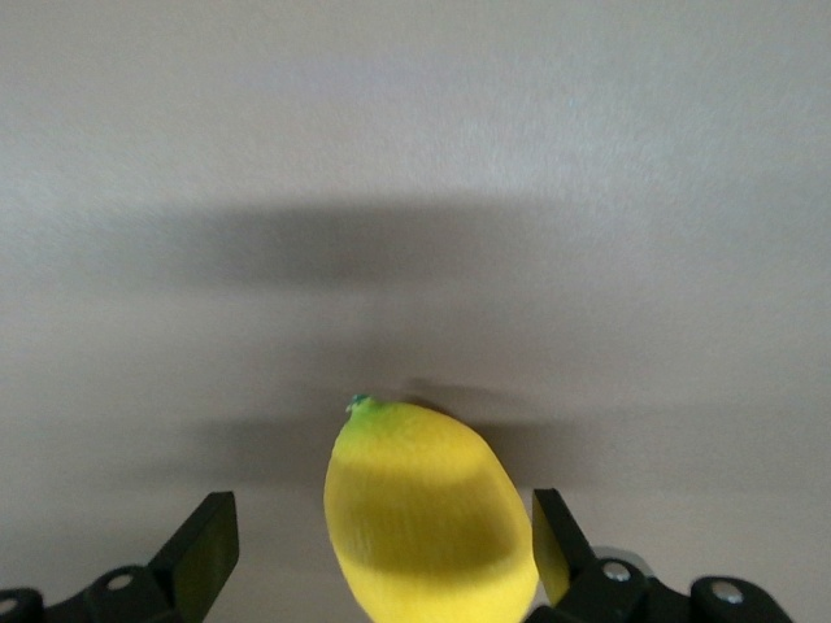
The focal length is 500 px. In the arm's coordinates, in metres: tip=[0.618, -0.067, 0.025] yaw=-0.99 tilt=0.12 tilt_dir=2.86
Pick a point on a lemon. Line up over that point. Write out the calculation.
Lemon: pixel (429, 525)
Going straight down, the gripper lands at: (385, 496)
Gap right in the picture ≈ 0.015 m
Gap up in the picture ≈ 0.000 m
Picture right, in the arm's axes = (cos(yaw), sin(yaw)) = (cos(-0.99), sin(-0.99)) = (0.549, -0.836)
Picture up, in the arm's axes = (-sin(yaw), cos(yaw)) = (0.836, 0.549)
Move = gap right × picture right + gap up × picture up = 0.015 × (0.549, -0.836) + 0.000 × (0.836, 0.549) = (0.008, -0.013) m
Goal = tip + move = (0.618, -0.067) + (0.008, -0.013) = (0.626, -0.080) m
Distance to move = √(0.008² + (-0.013)²) = 0.015 m
Lined up before moving (within 0.02 m)? 0.015 < 0.02, so yes
